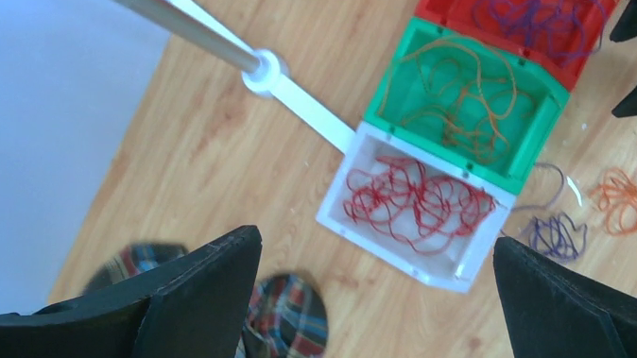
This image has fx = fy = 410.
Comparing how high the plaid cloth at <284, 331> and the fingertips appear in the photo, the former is lower.
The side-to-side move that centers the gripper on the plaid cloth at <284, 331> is 119 millimetres to the left.
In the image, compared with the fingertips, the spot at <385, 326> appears lower.
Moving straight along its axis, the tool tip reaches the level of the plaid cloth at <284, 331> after 109 millimetres.
